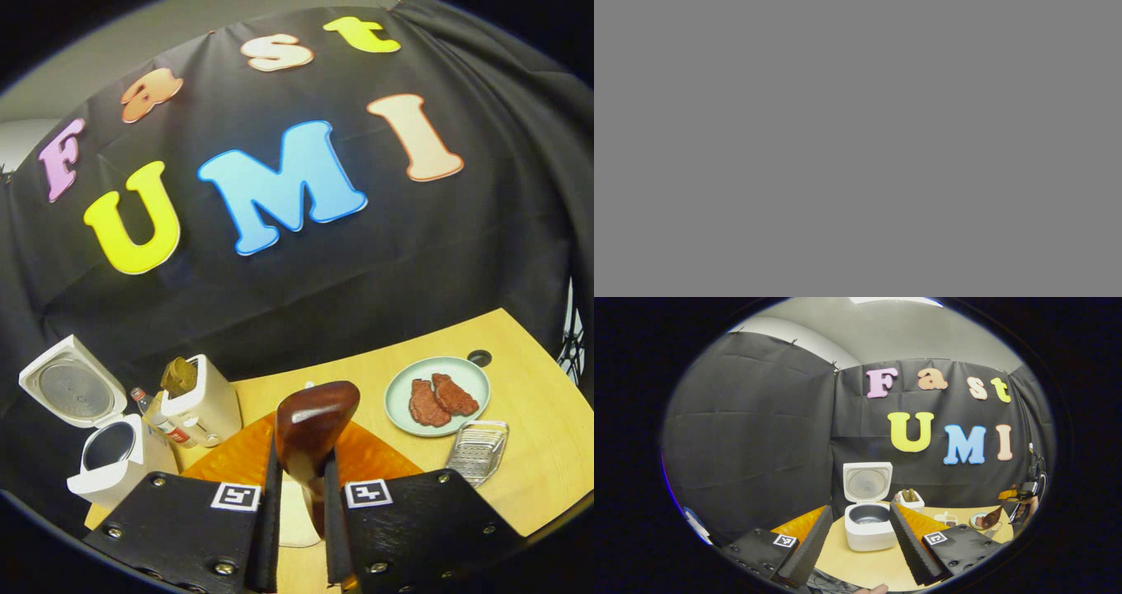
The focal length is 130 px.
distance from camera to the white rice cooker at (870,534):
417 millimetres
distance camera to the point at (765,472):
668 millimetres
the point at (822,467) z distance from camera:
1152 millimetres
distance the point at (765,472) to the white rice cooker at (870,534):
714 millimetres
depth at the point at (842,360):
2132 millimetres
